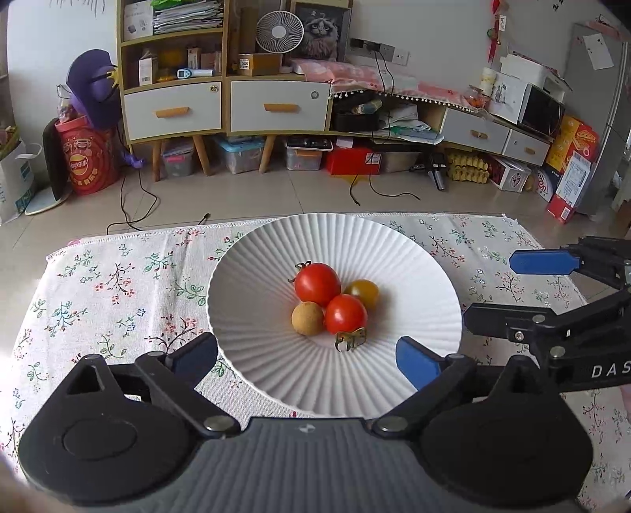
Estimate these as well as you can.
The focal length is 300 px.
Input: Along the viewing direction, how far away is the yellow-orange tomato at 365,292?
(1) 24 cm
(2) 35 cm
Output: 1
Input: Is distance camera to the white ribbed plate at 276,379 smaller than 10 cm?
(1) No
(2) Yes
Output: 1
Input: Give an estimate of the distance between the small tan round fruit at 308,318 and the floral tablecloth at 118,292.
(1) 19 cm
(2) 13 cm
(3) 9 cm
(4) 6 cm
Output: 1
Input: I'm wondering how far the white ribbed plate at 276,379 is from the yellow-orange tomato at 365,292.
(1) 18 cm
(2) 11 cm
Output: 2
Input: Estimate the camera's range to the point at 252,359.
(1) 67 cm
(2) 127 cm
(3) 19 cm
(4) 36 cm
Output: 3
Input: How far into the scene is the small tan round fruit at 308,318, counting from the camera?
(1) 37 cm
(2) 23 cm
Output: 2
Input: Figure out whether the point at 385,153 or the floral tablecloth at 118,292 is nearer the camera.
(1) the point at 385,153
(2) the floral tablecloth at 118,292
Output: 2
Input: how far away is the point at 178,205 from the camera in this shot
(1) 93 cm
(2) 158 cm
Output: 1
